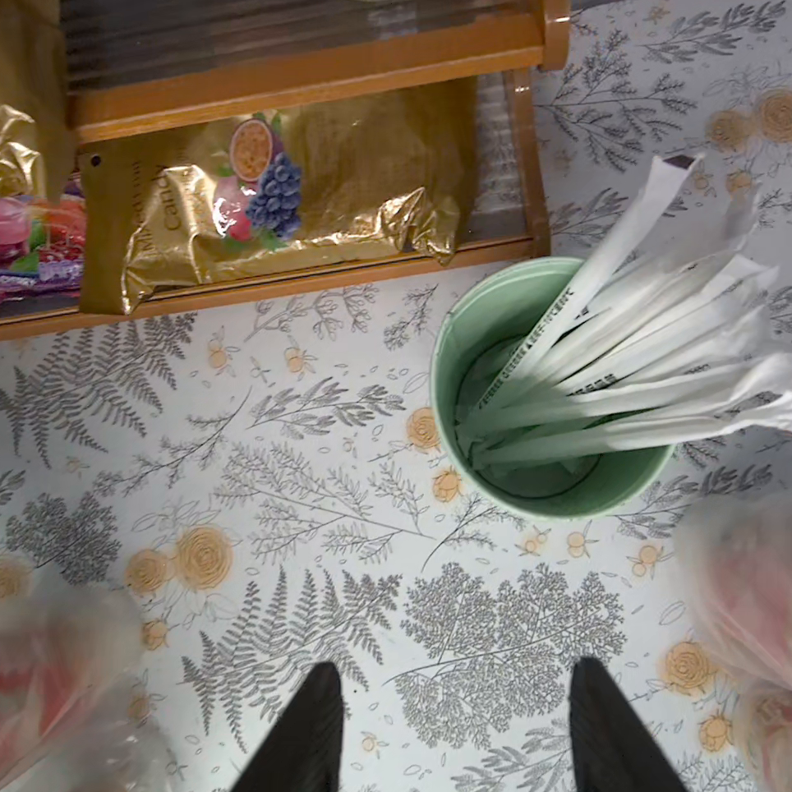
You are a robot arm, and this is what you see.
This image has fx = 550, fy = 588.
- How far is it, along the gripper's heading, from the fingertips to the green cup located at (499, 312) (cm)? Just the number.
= 19.6
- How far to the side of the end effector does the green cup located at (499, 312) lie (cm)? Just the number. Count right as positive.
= +2.3
